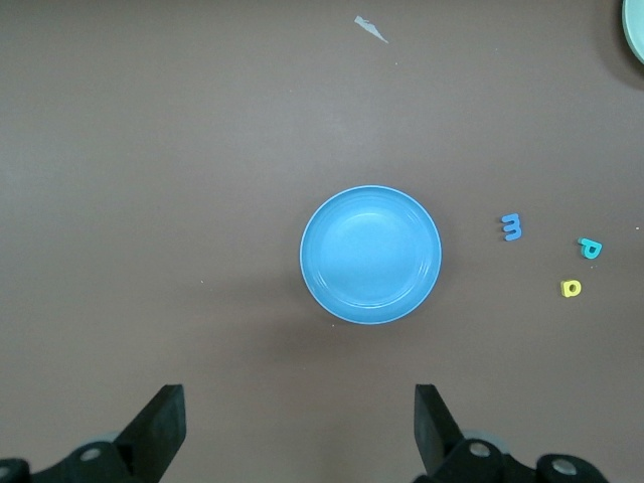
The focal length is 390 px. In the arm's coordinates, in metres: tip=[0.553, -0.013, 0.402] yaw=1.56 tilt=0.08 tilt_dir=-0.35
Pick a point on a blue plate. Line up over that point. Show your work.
Blue plate: at (369, 249)
Spot straight below the gripper: (325, 242)
Gap right in the picture ≈ 0.063 m
Gap up in the picture ≈ -0.010 m
Picture right, in the arm's axes = (cos(yaw), sin(yaw)) = (cos(1.56), sin(1.56)) = (0.011, 1.000)
Picture up, in the arm's axes = (-sin(yaw), cos(yaw)) = (-1.000, 0.011)
Move = gap right × picture right + gap up × picture up = 0.063 × (0.011, 1.000) + (-0.010) × (-1.000, 0.011) = (0.011, 0.063) m
New position = tip + move = (0.553, -0.013) + (0.011, 0.063) = (0.564, 0.050) m
Distance to move = √(0.011² + 0.063²) = 0.064 m
Lined up to begin with (within 0.02 m)? 0.064 ≥ 0.02, so no
